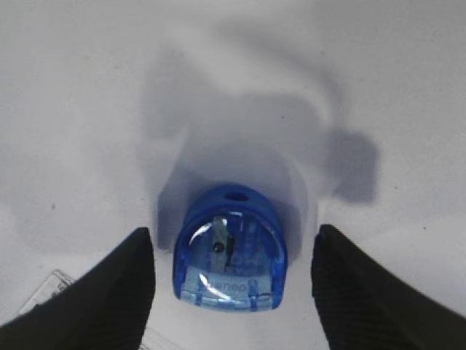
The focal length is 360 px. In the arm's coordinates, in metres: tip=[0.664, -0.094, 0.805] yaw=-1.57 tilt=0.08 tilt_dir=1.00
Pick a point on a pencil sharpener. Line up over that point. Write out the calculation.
Pencil sharpener: at (230, 248)
Spot straight below the gripper: (230, 236)
Error right in the image: about 0.000 m
Error up in the image: about 0.001 m
Image right, in the arm's axes = (cos(yaw), sin(yaw)) = (cos(-1.57), sin(-1.57)) = (0.001, -1.000)
Image up, in the arm's axes = (-sin(yaw), cos(yaw)) = (1.000, 0.001)
Move = error right * image right + error up * image up = 0.000 * (0.001, -1.000) + 0.001 * (1.000, 0.001) = (0.001, 0.000) m
Target = tip + move = (0.664, -0.094) + (0.001, 0.000) = (0.665, -0.094) m
Length of the move = sqrt(0.001^2 + 0.000^2) = 0.001 m
Lined up to begin with (within 0.02 m)? 0.001 < 0.02, so yes
